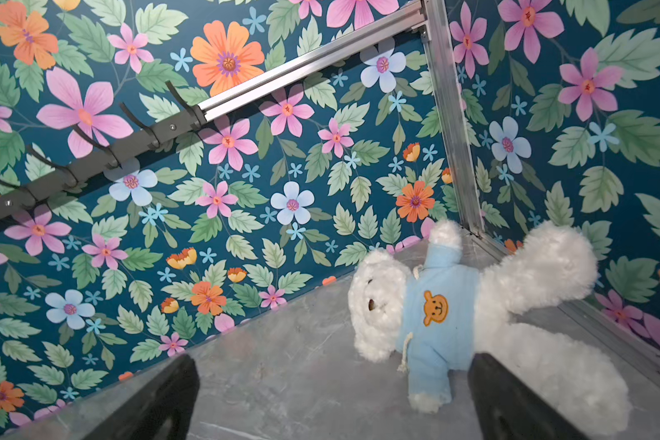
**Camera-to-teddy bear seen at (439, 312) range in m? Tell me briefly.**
Maybe 0.343 meters.

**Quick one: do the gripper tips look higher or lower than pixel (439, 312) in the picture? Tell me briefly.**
In the picture, the gripper tips appear lower than pixel (439, 312).

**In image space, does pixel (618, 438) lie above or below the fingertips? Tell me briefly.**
Pixel (618, 438) appears below the fingertips in the shot.

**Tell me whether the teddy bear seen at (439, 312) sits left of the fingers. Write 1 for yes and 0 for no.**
0

